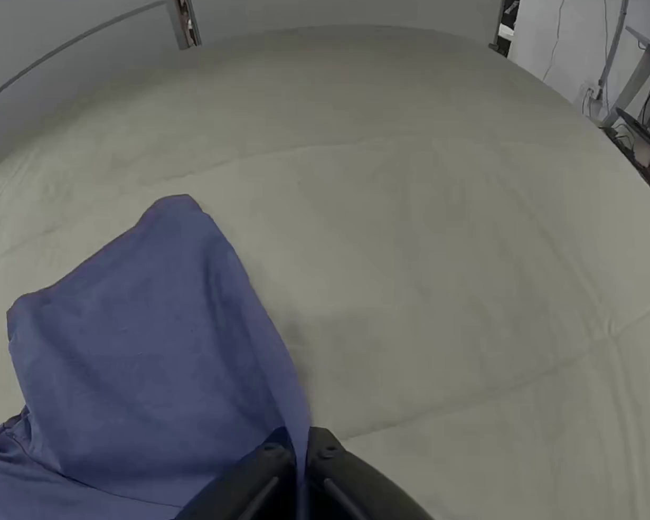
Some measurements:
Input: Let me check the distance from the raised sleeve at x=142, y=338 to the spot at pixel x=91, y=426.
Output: Around 5.5 centimeters
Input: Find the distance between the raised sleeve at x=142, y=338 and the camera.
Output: Around 13.3 centimeters
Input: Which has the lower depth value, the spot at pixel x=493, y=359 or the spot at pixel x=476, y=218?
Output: The spot at pixel x=493, y=359
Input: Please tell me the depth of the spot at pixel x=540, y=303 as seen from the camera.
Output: Around 15.6 centimeters
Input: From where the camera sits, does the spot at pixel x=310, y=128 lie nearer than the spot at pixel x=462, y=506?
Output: No
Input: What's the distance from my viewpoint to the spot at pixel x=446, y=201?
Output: Around 20.1 centimeters
